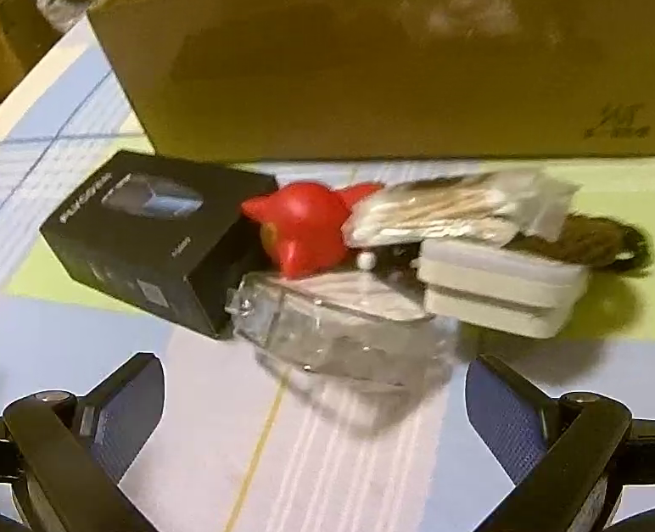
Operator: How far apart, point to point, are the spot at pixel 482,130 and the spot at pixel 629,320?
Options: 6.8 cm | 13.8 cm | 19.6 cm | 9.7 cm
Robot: 13.8 cm
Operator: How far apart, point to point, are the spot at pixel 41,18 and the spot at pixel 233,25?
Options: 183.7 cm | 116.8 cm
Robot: 116.8 cm
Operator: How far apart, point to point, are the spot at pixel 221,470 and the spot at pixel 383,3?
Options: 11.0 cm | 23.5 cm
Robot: 23.5 cm
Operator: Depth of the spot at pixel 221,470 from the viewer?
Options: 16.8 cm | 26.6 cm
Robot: 26.6 cm
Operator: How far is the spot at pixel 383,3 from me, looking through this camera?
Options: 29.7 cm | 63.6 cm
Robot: 29.7 cm
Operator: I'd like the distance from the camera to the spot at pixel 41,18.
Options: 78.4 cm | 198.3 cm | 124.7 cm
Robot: 124.7 cm
